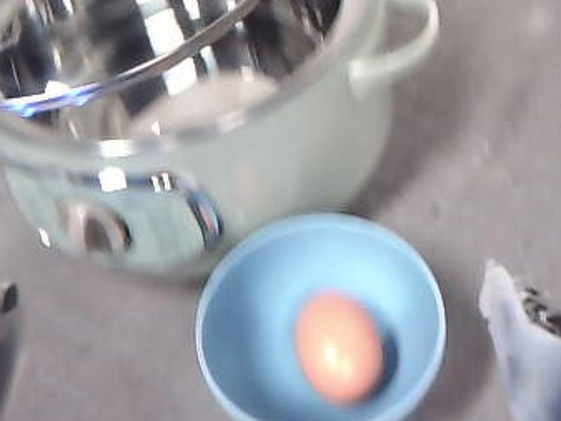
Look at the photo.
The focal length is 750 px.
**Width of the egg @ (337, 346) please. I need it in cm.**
That'd be about 4.3 cm.

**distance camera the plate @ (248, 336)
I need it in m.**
Roughly 0.396 m.

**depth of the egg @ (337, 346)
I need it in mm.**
The egg @ (337, 346) sits about 368 mm away.

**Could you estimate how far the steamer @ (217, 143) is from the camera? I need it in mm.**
Somewhere near 354 mm.

